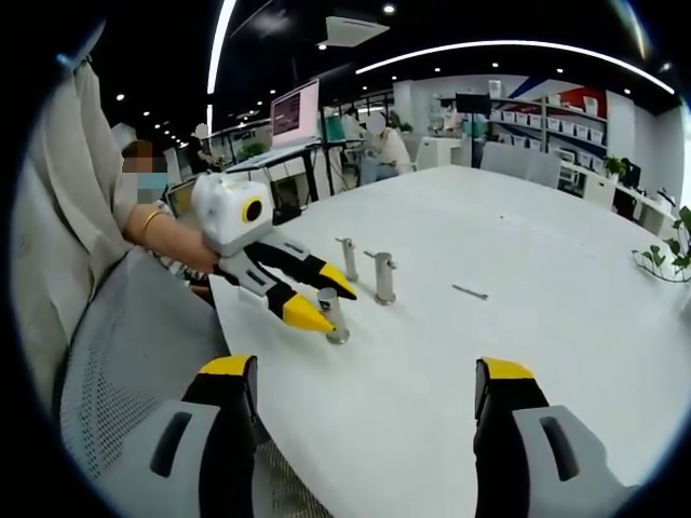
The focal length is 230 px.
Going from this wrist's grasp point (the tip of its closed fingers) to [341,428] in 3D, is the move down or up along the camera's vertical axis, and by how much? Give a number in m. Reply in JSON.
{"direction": "down", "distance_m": 0.079}

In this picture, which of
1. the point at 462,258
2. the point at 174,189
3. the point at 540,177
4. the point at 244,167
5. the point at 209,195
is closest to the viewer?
the point at 209,195

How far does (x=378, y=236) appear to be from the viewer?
1.440ft

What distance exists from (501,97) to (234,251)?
591.2 centimetres

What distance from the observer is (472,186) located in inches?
27.73

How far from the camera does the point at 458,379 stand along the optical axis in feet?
0.592

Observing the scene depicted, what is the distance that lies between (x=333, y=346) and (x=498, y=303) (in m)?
0.211

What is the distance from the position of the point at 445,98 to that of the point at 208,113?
18.626ft

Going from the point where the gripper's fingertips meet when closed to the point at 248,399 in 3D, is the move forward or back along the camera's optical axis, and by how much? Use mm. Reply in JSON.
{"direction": "back", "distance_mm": 18}

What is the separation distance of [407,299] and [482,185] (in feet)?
2.182

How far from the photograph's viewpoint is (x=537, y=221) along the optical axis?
43.7 centimetres

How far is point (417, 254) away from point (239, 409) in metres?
0.335

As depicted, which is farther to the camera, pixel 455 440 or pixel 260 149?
pixel 260 149

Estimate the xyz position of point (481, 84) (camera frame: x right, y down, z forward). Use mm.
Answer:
(2878, -4177, 3577)

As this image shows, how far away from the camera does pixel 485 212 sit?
0.503 metres

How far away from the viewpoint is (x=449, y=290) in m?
0.287

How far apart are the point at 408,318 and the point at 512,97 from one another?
5975 millimetres

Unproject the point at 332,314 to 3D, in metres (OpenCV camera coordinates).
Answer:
(-0.026, 0.051, 0.215)

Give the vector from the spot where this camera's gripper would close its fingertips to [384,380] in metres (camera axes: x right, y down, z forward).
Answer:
(0.020, 0.050, 0.068)

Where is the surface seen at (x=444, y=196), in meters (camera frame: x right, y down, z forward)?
(0.250, -0.190, 0.619)

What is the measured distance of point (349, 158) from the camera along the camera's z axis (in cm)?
321.8

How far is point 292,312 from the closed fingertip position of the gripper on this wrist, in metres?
0.092

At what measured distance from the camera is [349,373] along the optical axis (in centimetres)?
20.4

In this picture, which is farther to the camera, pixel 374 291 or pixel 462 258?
pixel 462 258

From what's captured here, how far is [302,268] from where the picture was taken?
241 mm

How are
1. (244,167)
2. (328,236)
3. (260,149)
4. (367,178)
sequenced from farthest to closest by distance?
(260,149) > (367,178) > (244,167) > (328,236)

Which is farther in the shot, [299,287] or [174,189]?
[174,189]
